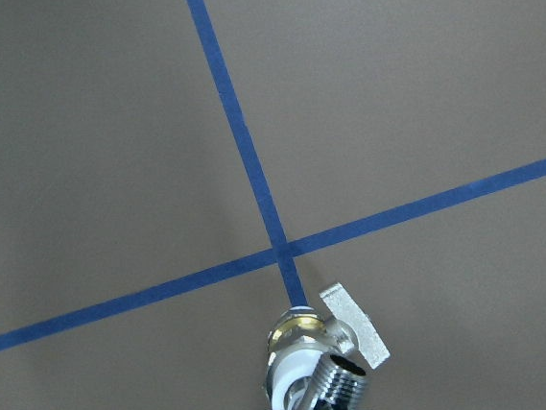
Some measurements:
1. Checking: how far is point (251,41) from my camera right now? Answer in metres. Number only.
0.271
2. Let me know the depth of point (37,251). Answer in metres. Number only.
0.286
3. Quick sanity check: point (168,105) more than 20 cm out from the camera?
Yep
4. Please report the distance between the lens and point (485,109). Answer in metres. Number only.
0.266
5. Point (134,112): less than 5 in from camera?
Nope
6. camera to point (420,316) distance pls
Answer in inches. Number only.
10.8
